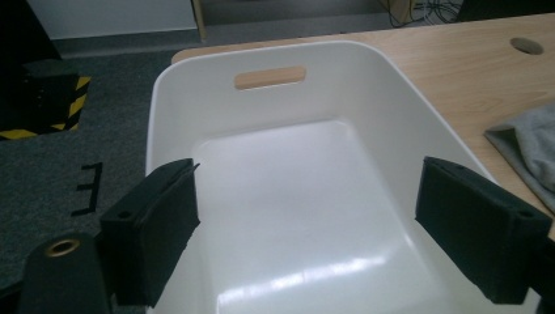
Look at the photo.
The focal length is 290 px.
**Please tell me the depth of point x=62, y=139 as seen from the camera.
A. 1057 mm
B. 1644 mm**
A. 1057 mm

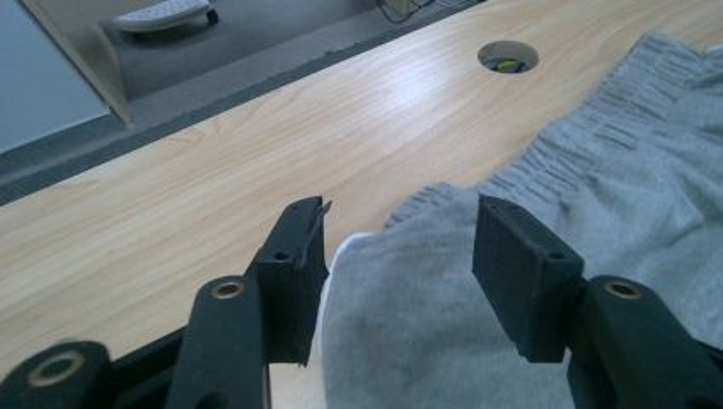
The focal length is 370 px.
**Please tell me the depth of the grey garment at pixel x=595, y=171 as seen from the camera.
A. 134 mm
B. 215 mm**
B. 215 mm

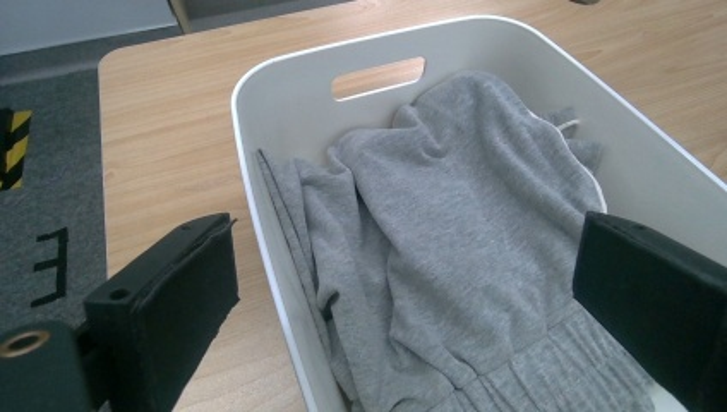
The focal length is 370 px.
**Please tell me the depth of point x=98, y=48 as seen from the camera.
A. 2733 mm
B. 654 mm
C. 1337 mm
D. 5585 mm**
C. 1337 mm

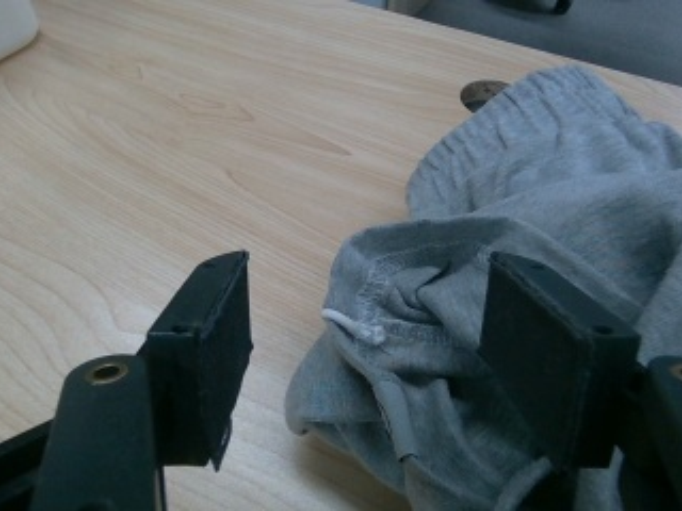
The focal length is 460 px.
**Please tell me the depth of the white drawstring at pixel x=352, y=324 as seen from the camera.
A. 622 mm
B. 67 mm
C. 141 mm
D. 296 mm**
C. 141 mm

